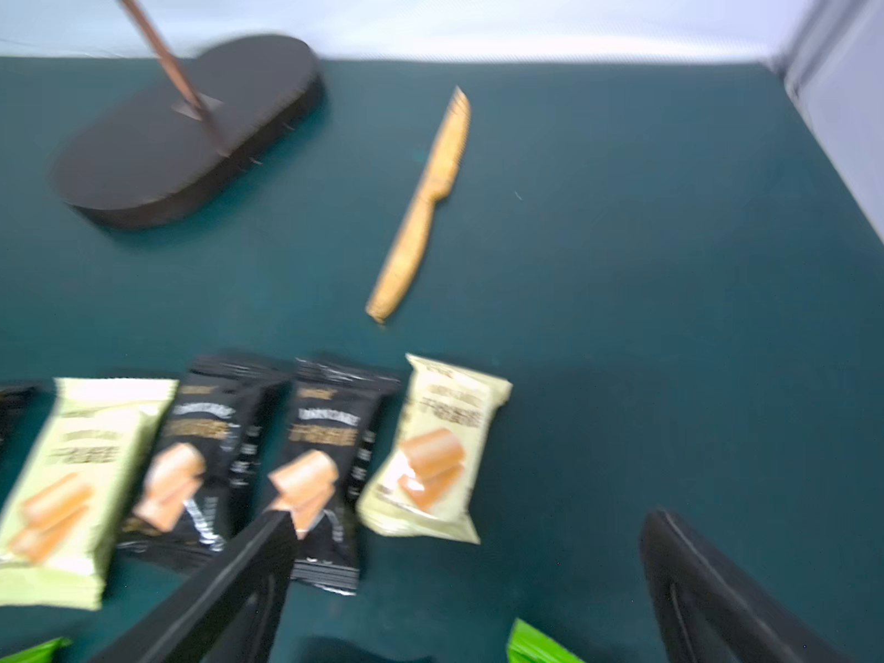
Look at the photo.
If the picture were mirrored horizontally, on which side of the yellow packet near (x=45, y=560) would the black packet near (x=188, y=512) show up, right or left?
Answer: left
After a horizontal flip of the picture, would the yellow packet near (x=45, y=560) sit further to the left or right than the black packet near (x=188, y=512)?
Answer: right
